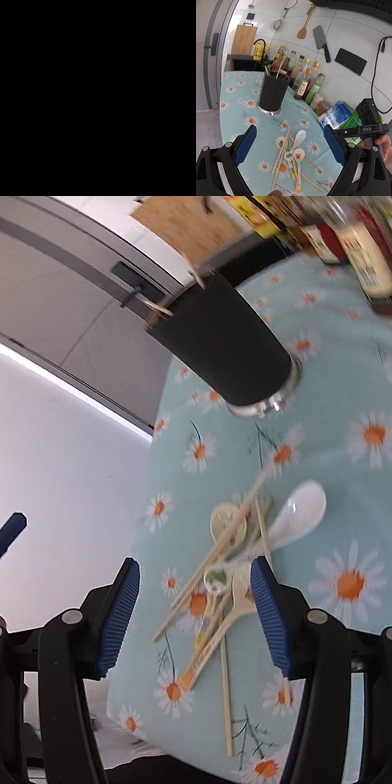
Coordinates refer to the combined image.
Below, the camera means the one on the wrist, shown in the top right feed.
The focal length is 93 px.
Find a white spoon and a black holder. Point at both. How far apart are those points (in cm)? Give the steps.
White spoon: pixel (300, 136), depth ~ 33.3 cm
Black holder: pixel (273, 91), depth ~ 34.2 cm
Gap across the image ~ 19.4 cm
Depth gap = 34.2 - 33.3 = 0.9 cm
Distance = sqrt(gap across the image**2 + depth gap**2) = sqrt(19.4**2 + 0.9**2) = 19.4 cm
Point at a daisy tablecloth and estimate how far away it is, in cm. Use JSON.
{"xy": [234, 105], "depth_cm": 35.3}
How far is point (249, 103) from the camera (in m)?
0.40
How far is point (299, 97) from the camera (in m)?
0.57
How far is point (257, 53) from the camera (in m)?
0.98
